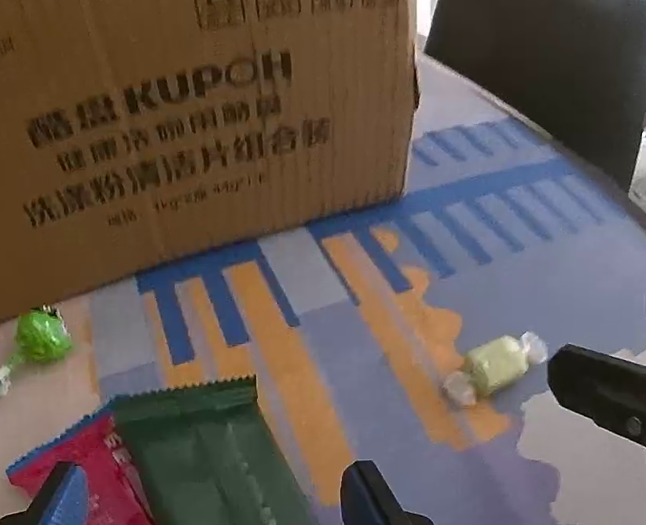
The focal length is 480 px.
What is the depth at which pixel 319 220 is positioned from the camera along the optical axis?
0.813ft

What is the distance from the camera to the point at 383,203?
259 millimetres

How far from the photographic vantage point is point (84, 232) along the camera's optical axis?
0.618ft

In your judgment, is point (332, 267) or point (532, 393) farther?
point (332, 267)

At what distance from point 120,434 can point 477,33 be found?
76.5 centimetres

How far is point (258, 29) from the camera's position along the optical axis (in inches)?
6.47

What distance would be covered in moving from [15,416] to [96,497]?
0.226ft

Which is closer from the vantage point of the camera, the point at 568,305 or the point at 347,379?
the point at 347,379

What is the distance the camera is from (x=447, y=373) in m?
0.181

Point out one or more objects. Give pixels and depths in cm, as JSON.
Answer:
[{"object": "green snack packet", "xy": [232, 503], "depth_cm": 12.6}, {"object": "cardboard box", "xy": [157, 126], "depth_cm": 17.3}, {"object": "green lollipop", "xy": [39, 346], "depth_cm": 17.1}]

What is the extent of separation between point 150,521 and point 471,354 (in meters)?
0.128

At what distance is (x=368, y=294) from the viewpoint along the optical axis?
0.211 metres

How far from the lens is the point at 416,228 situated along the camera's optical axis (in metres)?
0.244

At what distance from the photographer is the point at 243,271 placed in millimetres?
222

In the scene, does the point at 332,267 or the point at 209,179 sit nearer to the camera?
the point at 209,179

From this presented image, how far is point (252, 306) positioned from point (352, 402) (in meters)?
0.063

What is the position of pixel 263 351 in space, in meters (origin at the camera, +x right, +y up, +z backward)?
(-0.023, -0.035, -0.189)

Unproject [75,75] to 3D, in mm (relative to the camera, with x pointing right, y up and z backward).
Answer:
(-81, 70, -145)
